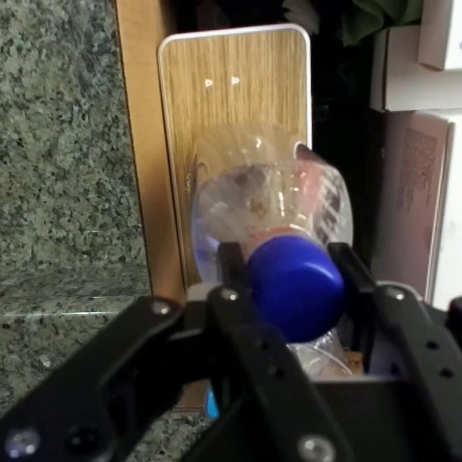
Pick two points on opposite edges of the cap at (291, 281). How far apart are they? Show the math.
Physical size ≈ 3.4 cm
Edges: (266, 241), (325, 332)
Size in the image = √((325 - 266)² + (332 - 241)²) = 108 px
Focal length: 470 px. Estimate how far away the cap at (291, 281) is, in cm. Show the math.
Distance = focal length × physical size / size in the image = 470 × 3.4 / 108 = 14.8 cm
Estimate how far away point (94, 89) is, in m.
0.474
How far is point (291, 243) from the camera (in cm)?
15.2
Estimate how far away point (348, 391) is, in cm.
9.4
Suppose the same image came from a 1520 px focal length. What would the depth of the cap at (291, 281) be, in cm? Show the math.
Distance = focal length × physical size / size in the image = 1520 × 3.4 / 108 = 47.9 cm
